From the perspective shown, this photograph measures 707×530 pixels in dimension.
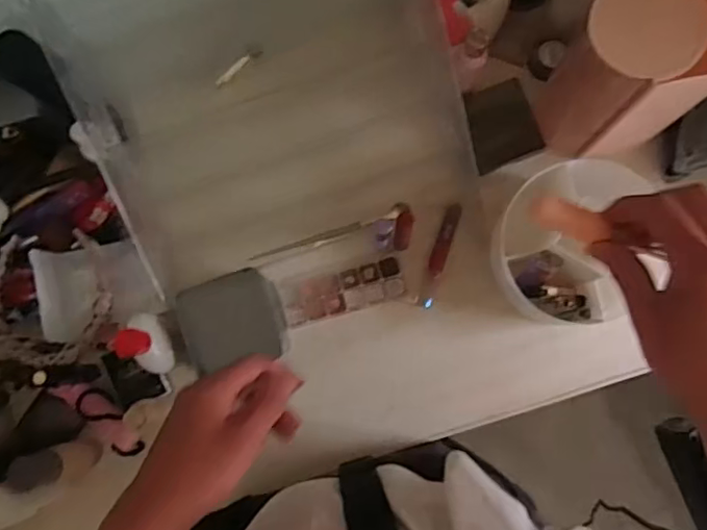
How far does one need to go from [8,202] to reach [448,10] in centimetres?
47.2

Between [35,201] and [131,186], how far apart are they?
9.6 centimetres

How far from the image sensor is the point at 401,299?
61.7 cm

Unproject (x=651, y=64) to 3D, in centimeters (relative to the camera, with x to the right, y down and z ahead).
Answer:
(22.2, -15.0, 46.1)

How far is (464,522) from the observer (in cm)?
39.8

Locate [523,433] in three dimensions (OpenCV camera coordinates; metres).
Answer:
(0.336, 0.334, 1.188)

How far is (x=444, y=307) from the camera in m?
0.612

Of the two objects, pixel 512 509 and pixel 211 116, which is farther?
pixel 211 116

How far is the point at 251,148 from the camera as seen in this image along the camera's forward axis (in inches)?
27.14

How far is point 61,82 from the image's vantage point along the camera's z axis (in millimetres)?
503

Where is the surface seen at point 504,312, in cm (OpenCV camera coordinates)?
(15.1, 4.8, 60.3)

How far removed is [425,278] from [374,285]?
0.173 ft

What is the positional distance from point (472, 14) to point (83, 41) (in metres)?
0.357

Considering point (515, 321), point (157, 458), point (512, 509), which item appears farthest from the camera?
point (515, 321)

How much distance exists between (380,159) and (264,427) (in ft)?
1.202

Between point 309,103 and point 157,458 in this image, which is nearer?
point 157,458

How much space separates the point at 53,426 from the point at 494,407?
481 millimetres

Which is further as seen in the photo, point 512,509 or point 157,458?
point 512,509

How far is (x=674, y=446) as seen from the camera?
381 mm

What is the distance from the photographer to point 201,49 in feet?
2.079

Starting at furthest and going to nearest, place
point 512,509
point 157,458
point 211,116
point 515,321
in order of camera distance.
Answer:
1. point 211,116
2. point 515,321
3. point 512,509
4. point 157,458

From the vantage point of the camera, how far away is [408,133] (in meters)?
0.649

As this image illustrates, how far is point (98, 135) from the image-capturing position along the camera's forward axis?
1.751 feet
